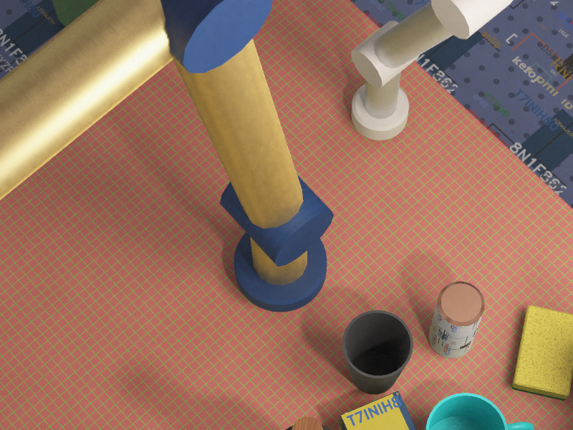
Input: Determine whether the surface at 465,309 is positioned at a distance of less than 10 ft from the camera. Write 1 for yes and 0 for no.
Output: 1
Input: How far is the sponge @ 545,354 from the cup @ 377,350? I need it in feet.
Output: 0.6 ft
Input: Quick check: how far is the can @ 456,319 from the surface at 57,29? I need it in feet.
Output: 5.0 ft
